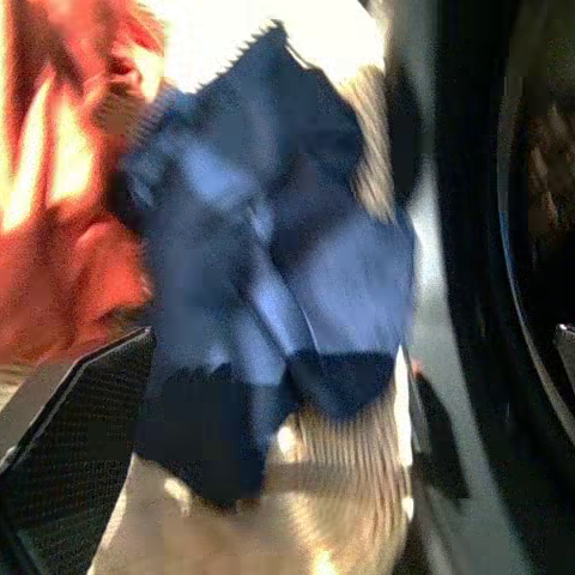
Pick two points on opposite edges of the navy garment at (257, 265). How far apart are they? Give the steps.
True size ≈ 11.3 cm
Edges: (152, 274), (412, 252)
Apparent size = √((412 − 152)² + (274 − 252)²) = 261 px
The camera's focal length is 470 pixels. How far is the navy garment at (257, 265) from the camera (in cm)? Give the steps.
Distance = focal length × true size / apparent size = 470 × 11.3 / 261 = 20.3 cm
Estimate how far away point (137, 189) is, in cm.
21.2
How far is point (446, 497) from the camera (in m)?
0.219
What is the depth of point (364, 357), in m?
0.202
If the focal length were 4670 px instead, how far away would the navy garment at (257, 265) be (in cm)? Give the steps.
Distance = focal length × true size / apparent size = 4670 × 11.3 / 261 = 202.2 cm
